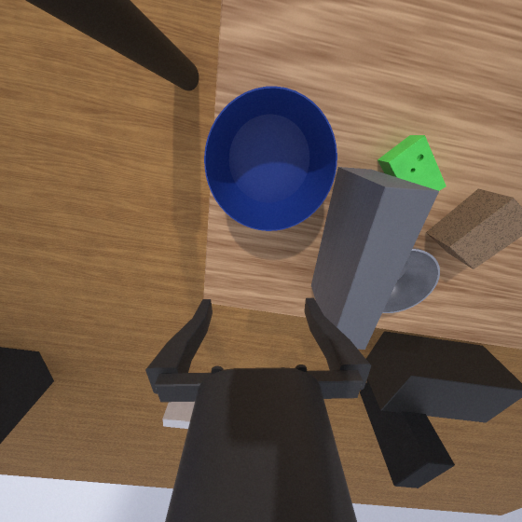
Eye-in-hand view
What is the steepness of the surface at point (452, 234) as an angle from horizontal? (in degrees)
90°.
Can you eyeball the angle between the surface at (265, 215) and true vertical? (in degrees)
13°.
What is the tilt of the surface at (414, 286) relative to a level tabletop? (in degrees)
66°.
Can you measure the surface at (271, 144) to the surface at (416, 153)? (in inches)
7 in.
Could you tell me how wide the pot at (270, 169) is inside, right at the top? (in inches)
6 in.
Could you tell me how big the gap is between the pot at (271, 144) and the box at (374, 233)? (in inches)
1 in.
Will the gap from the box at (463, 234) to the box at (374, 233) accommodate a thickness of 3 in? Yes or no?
Yes.
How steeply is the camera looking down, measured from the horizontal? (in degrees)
60°.
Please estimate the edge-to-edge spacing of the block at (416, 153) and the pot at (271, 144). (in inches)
3 in.
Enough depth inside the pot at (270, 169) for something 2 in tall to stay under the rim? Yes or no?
Yes.
